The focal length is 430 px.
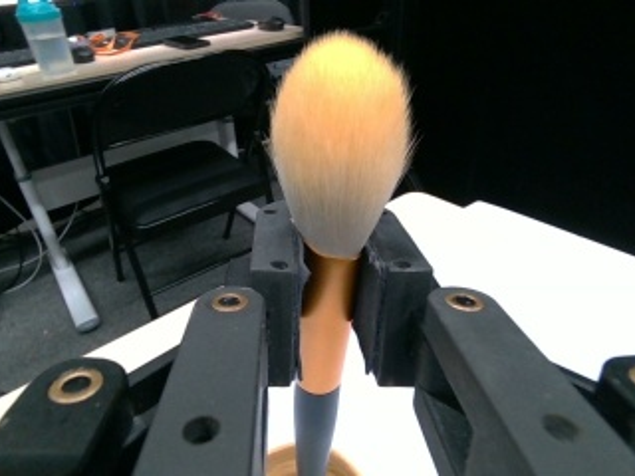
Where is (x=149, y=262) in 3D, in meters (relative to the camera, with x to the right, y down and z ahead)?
(-0.618, 0.091, 1.554)

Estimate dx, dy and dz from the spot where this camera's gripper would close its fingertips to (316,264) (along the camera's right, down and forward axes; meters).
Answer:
(-0.004, 0.004, -0.017)

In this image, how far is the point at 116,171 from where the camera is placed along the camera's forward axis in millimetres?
1216

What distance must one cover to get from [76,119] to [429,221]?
143.4 cm

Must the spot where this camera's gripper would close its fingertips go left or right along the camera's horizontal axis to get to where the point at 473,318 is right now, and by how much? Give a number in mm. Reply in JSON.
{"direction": "right", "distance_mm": 21}

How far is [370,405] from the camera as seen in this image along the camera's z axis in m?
0.324

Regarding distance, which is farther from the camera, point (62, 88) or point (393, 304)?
point (62, 88)

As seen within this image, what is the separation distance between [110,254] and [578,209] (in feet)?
5.037

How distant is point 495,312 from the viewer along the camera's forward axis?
2.86 inches

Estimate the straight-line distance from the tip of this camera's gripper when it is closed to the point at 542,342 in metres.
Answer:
0.334

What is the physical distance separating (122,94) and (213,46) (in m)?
0.387

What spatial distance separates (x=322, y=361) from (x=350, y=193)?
2.01 inches

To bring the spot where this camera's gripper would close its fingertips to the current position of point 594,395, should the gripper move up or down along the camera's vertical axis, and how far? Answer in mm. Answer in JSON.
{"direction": "down", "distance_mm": 21}

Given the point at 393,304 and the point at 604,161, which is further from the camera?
the point at 604,161

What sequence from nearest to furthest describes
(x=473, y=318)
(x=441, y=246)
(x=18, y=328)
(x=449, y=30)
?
(x=473, y=318) → (x=441, y=246) → (x=449, y=30) → (x=18, y=328)

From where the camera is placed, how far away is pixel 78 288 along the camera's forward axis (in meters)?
1.394

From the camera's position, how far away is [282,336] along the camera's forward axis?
84 mm

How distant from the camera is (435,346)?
0.240 ft

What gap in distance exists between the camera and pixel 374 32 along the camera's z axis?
1298mm

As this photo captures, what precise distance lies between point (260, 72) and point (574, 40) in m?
0.683

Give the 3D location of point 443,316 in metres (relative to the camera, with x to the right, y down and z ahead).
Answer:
(0.021, 0.013, 0.072)

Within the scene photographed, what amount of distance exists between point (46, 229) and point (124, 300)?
34.6 cm

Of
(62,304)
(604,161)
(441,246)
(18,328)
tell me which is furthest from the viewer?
(62,304)

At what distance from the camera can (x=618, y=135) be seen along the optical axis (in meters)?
0.909

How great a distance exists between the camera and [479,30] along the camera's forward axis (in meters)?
1.089

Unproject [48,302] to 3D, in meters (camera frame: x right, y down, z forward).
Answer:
(-0.913, 0.219, 1.406)

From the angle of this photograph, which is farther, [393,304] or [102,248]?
[102,248]
